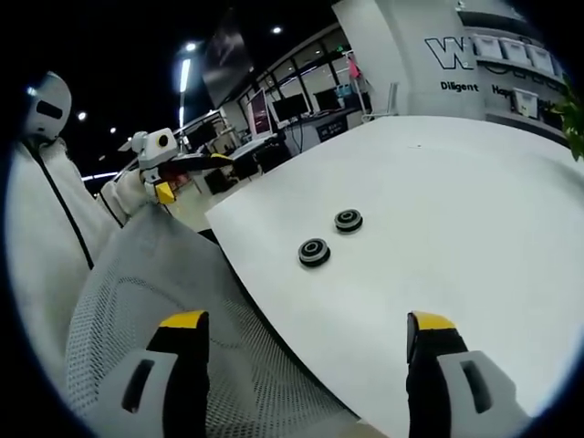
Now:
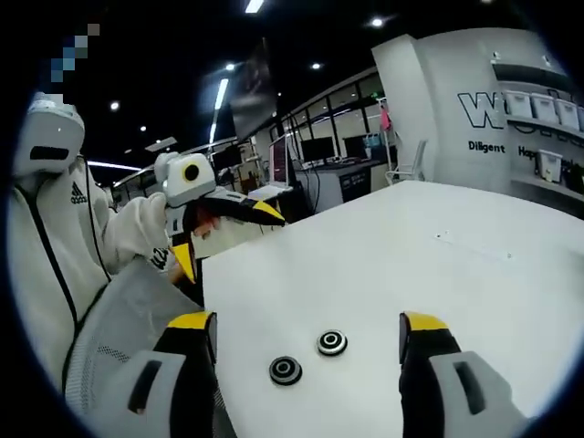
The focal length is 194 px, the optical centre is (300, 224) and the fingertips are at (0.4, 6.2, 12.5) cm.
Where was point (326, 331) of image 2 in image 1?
[341, 211]
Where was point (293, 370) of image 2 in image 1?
[321, 247]
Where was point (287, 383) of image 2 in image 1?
[316, 262]
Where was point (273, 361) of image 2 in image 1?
[301, 245]
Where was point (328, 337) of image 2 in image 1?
[344, 214]
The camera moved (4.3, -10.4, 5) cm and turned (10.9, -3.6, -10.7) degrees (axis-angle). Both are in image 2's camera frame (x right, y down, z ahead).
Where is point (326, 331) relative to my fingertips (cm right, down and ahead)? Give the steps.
Same point in image 1: (341, 211)
Lens distortion: too large to triangulate
Depth by eye ≈ 25.0 cm
Right of the camera ≈ 3.7 cm
Down from the camera ≈ 15.6 cm
From the fingertips = (right, down, depth) − fingertips = (3.7, 15.6, 25.0) − (0.4, 6.2, 12.5) = (3.3, 9.4, 12.5) cm
Is that point where the fingertips would close? no
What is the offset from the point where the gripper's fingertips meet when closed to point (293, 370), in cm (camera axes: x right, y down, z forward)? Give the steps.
Same point in image 1: (321, 247)
Lens distortion: too large to triangulate
Depth by eye ≈ 19.9 cm
Right of the camera ≈ -0.9 cm
Down from the camera ≈ 18.8 cm
From the fingertips = (right, down, depth) − fingertips = (-0.9, 18.8, 19.9) − (0.4, 6.2, 12.5) = (-1.3, 12.6, 7.4) cm
Is that point where the fingertips would close? no
